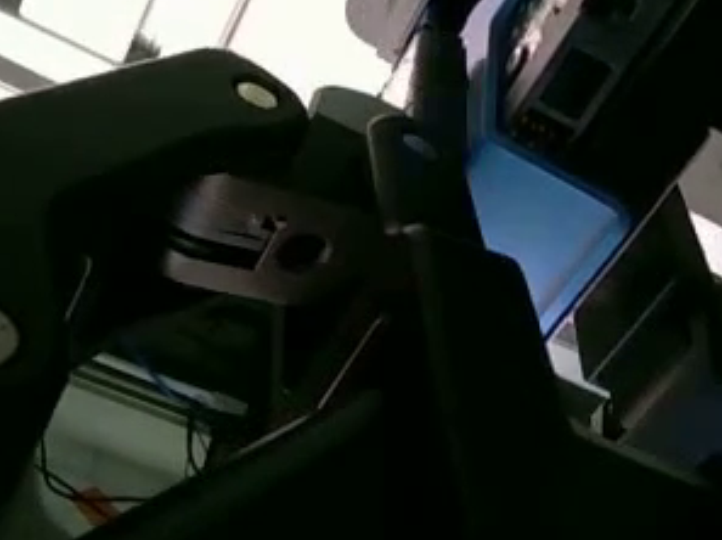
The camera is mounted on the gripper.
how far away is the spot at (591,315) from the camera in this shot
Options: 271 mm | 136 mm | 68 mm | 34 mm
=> 136 mm
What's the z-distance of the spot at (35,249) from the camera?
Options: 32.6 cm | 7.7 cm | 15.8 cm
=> 7.7 cm
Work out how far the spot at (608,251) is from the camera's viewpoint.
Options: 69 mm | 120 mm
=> 120 mm
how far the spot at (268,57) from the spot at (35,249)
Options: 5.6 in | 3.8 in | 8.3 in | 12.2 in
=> 8.3 in
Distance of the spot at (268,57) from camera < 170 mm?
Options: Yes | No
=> No
